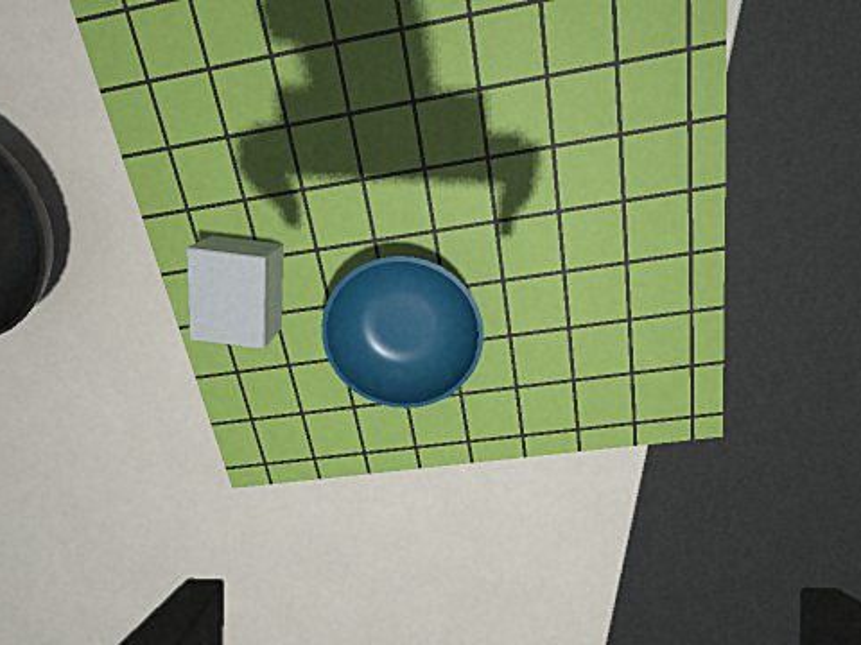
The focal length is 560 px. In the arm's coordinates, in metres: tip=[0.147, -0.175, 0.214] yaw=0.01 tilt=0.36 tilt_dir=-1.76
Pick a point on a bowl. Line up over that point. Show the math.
Bowl: pixel (402, 332)
Spot straight below the gripper: (472, 261)
Offset right in the picture ~ -0.043 m
Offset up in the picture ~ -0.048 m
Picture right, in the arm's axes = (cos(yaw), sin(yaw)) = (cos(0.01), sin(0.01)) = (1.000, 0.010)
Picture up, in the arm's axes = (-sin(yaw), cos(yaw)) = (-0.010, 1.000)
Move = offset right * picture right + offset up * picture up = -0.043 * (1.000, 0.010) + (-0.048) * (-0.010, 1.000) = (-0.043, -0.048) m
Goal = tip + move = (0.147, -0.175) + (-0.043, -0.048) = (0.104, -0.223) m
Distance to move = sqrt((-0.043)**2 + (-0.048)**2) = 0.064 m
Lined up to begin with (within 0.02 m)? 0.064 >= 0.02, so no
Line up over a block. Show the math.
Block: pixel (235, 291)
Spot straight below the gripper: (472, 261)
Offset right in the picture ~ -0.138 m
Offset up in the picture ~ -0.014 m
Picture right, in the arm's axes = (cos(yaw), sin(yaw)) = (cos(0.01), sin(0.01)) = (1.000, 0.010)
Picture up, in the arm's axes = (-sin(yaw), cos(yaw)) = (-0.010, 1.000)
Move = offset right * picture right + offset up * picture up = -0.138 * (1.000, 0.010) + (-0.014) * (-0.010, 1.000) = (-0.138, -0.015) m
Goal = tip + move = (0.147, -0.175) + (-0.138, -0.015) = (0.009, -0.190) m
Distance to move = sqrt((-0.138)**2 + (-0.015)**2) = 0.139 m
Lined up to begin with (within 0.02 m)? 0.139 >= 0.02, so no
